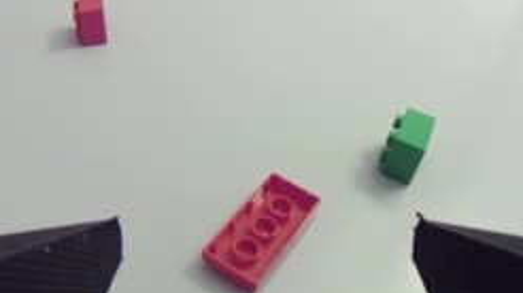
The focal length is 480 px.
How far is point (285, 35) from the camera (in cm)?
38.4
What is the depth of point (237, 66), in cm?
34.9
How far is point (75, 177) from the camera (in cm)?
26.0
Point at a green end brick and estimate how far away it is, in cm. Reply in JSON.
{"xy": [407, 141], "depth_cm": 26.5}
